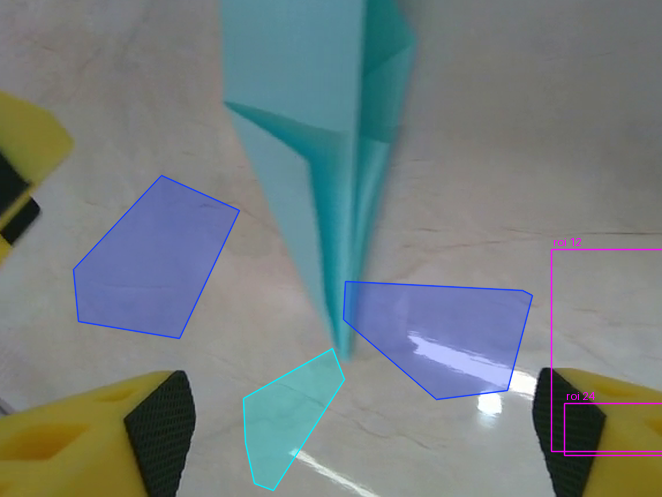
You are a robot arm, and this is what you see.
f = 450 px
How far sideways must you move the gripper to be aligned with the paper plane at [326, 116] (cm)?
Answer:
Left: 1.4 centimetres
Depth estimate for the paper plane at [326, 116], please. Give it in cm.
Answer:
~18.6 centimetres
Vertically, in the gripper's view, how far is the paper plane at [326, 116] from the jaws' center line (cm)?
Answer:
Up: 2.9 centimetres
